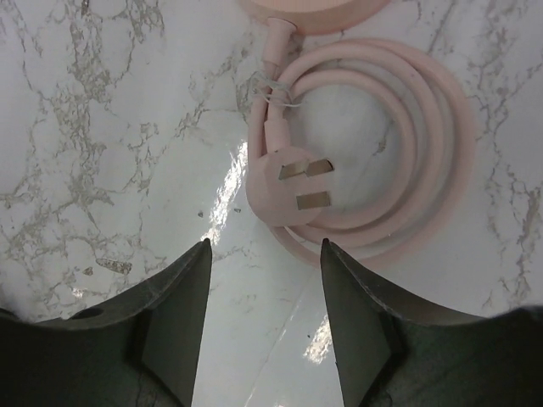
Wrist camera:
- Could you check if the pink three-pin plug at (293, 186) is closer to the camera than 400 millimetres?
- Yes.
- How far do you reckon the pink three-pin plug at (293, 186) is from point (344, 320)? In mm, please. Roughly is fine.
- 66 millimetres.
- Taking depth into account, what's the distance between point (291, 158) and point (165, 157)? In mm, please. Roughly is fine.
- 82 millimetres.
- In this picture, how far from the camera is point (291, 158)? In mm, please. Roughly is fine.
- 150 millimetres.
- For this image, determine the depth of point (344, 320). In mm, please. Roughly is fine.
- 103 millimetres.
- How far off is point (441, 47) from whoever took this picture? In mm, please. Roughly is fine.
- 152 millimetres.
